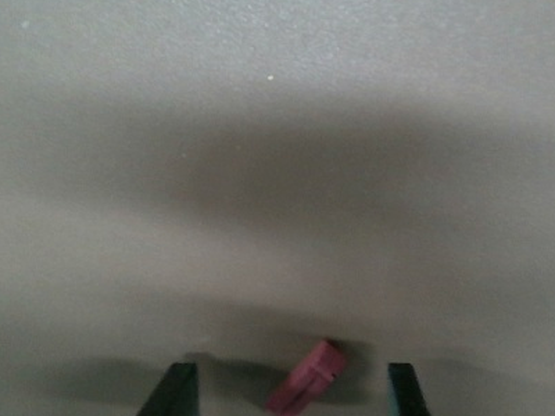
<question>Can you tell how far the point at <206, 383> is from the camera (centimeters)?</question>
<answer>It's roughly 16.7 cm from the lens.</answer>
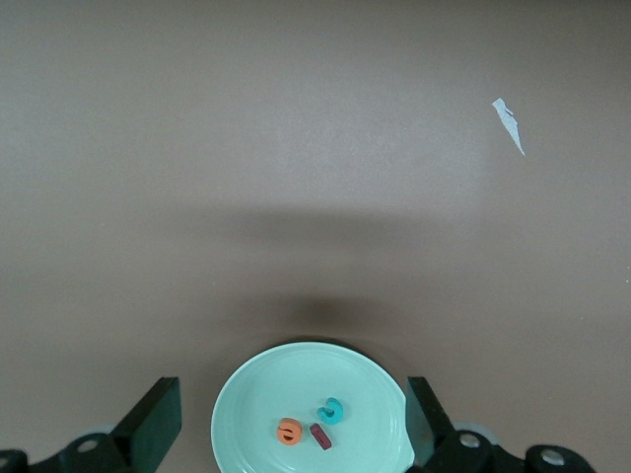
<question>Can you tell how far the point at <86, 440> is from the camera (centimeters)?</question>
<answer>It's roughly 10.3 cm from the lens.</answer>
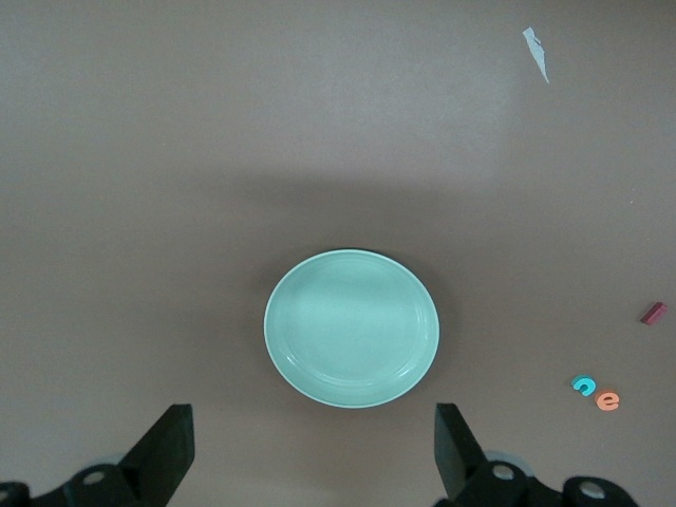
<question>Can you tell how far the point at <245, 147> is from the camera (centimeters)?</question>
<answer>It's roughly 43.3 cm from the lens.</answer>
